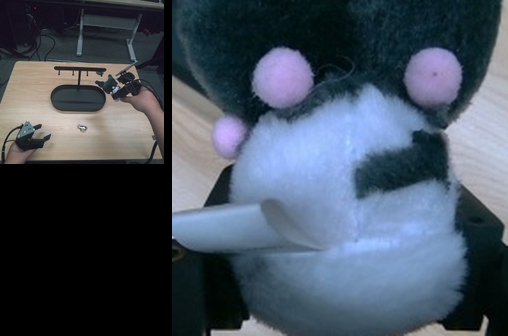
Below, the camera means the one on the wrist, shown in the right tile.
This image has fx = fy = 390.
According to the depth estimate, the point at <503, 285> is 70 mm from the camera.
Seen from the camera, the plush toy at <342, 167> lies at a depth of 59 mm.
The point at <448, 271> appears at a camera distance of 68 mm.
